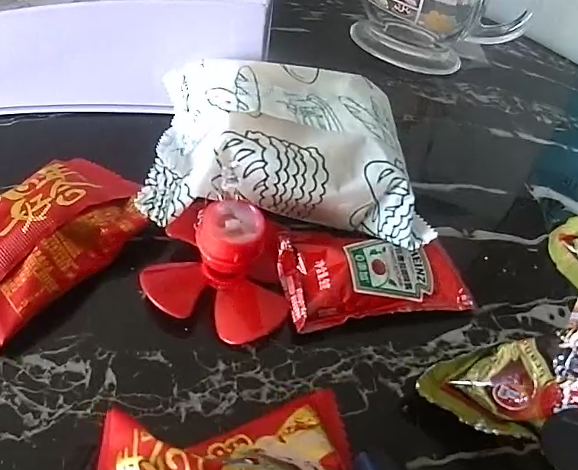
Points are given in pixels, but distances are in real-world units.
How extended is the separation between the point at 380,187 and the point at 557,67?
0.34 meters

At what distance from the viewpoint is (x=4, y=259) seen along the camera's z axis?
0.13 meters

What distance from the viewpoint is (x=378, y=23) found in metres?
0.28

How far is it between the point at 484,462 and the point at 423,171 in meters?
0.13

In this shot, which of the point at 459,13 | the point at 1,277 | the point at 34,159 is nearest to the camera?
the point at 1,277

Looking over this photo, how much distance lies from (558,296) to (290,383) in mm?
125

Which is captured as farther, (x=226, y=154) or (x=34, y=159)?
(x=34, y=159)

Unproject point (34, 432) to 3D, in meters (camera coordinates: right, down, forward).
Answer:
(-0.074, 0.055, 0.113)

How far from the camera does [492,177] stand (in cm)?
22.3

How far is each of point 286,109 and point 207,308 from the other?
0.228ft

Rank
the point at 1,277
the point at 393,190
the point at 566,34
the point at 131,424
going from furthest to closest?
the point at 566,34
the point at 393,190
the point at 1,277
the point at 131,424

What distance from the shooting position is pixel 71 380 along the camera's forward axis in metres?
0.12

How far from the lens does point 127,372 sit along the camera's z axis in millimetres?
130

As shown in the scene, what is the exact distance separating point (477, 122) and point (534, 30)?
24.1 cm

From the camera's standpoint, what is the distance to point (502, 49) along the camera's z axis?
1.171 ft

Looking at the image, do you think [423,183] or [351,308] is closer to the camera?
[351,308]

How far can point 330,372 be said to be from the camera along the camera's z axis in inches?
5.52

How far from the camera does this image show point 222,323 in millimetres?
143

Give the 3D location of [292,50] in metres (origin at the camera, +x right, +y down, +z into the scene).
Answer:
(0.005, -0.116, 0.279)

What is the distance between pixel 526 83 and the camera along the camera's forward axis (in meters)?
0.32

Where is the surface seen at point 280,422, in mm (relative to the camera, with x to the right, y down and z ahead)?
(-2, 49, 118)

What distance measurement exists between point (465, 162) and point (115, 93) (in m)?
0.17

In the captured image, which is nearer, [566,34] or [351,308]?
[351,308]
